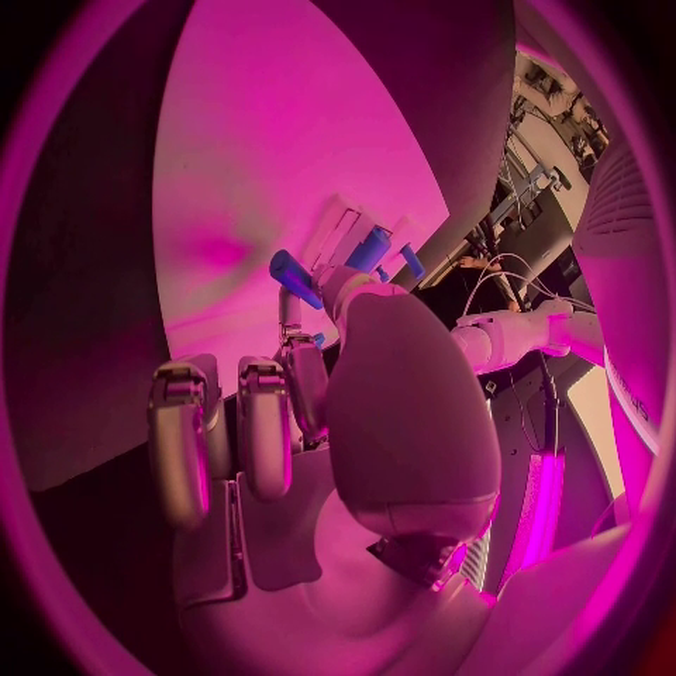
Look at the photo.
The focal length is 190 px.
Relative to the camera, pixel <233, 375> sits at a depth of 24.8 cm.
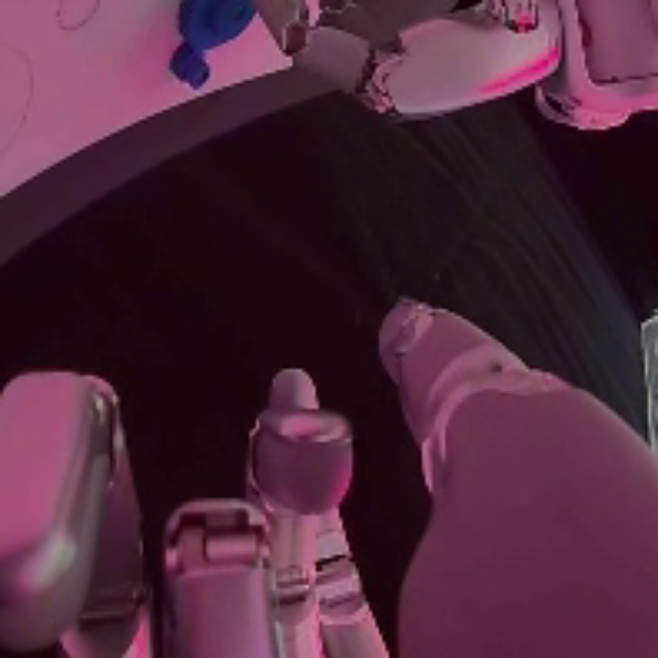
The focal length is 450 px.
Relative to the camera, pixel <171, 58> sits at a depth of 26.8 cm.
